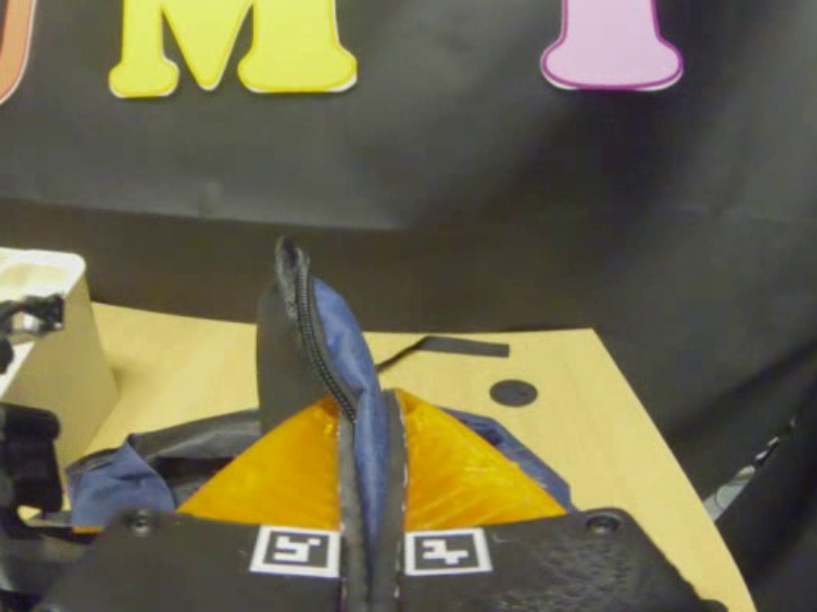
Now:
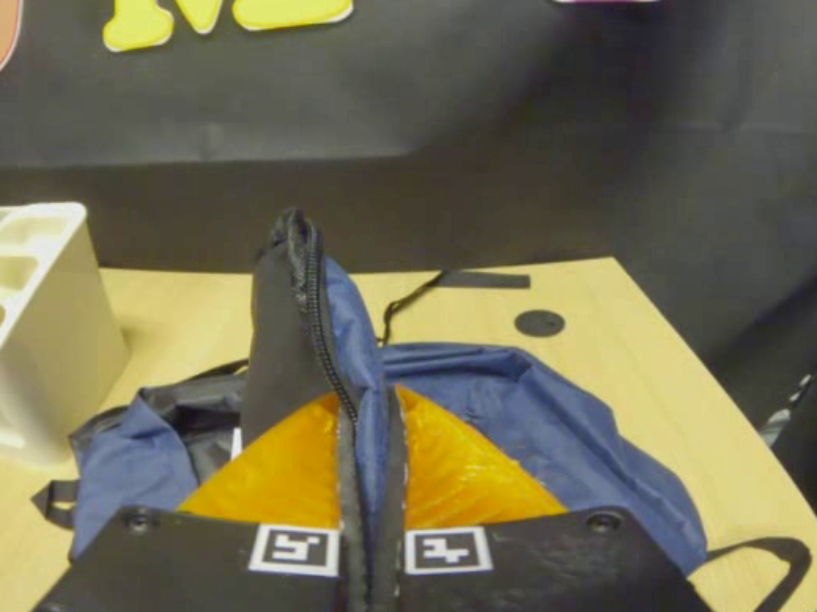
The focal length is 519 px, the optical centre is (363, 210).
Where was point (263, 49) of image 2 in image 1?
[265, 112]
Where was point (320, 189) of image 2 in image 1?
[312, 252]
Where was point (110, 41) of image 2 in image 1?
[115, 86]
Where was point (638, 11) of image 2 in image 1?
[640, 97]
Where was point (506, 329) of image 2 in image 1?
[481, 397]
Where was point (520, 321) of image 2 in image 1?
[495, 390]
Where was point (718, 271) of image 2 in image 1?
[693, 346]
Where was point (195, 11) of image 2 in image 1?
[201, 66]
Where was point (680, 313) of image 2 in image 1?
[653, 384]
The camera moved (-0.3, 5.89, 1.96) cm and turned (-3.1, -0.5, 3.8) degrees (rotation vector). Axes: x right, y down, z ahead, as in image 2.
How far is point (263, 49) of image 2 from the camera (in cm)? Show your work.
Same point in image 1: (265, 112)
Lens distortion: too large to triangulate
Depth by eye ≈ 59.5 cm
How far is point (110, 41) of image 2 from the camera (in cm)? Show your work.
Same point in image 1: (115, 86)
Lens distortion: too large to triangulate
Depth by eye ≈ 63.5 cm
